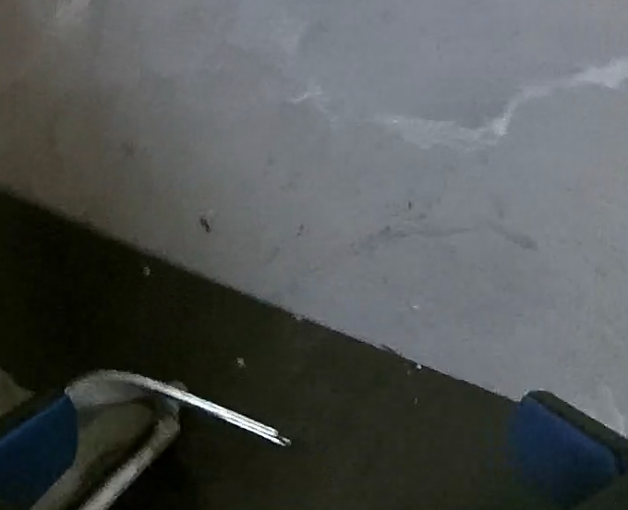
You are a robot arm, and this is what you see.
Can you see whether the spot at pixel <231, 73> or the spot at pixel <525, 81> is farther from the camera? The spot at pixel <231, 73> lies farther out.
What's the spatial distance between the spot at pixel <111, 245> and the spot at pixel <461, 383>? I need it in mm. ~170 mm
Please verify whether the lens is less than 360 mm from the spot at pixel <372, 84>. Yes.
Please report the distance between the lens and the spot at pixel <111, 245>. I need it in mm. Somewhere near 292 mm.
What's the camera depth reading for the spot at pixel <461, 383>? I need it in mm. Approximately 186 mm.
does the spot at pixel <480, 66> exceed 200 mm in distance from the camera No.
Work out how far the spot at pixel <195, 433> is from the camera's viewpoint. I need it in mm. The depth is 186 mm.
